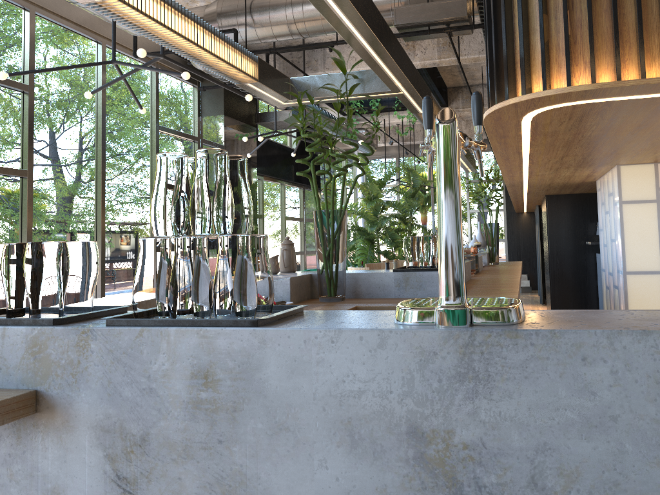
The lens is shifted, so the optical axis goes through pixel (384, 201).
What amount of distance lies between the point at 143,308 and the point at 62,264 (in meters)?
0.28

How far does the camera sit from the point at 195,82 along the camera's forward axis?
8252 mm

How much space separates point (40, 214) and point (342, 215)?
12.8 feet

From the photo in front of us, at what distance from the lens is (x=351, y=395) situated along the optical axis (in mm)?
1201

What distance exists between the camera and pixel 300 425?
122 centimetres

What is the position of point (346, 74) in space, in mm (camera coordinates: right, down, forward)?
(-243, -807, 3626)

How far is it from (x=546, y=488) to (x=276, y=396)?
0.58m

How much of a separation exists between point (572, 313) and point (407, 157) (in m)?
14.8

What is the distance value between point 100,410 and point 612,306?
563 centimetres

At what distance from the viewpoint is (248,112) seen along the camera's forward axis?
29.5ft

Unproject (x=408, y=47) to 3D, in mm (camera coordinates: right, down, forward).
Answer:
(345, -2267, 8404)

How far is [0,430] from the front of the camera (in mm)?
1405

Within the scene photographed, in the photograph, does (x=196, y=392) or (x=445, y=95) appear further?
(x=445, y=95)

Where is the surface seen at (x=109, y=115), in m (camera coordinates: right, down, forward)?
(-3.16, -1.00, 6.57)

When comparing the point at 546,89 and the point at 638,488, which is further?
the point at 546,89

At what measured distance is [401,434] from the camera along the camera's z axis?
3.84ft

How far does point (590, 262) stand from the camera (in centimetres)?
873

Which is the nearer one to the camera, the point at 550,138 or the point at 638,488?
the point at 638,488

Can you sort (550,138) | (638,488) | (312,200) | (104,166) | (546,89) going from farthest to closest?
(312,200), (104,166), (550,138), (546,89), (638,488)

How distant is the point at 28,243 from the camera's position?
4.77ft

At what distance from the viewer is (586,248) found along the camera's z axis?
875cm

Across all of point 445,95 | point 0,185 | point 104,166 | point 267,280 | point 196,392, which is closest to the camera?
point 196,392

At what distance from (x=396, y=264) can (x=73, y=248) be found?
250 centimetres
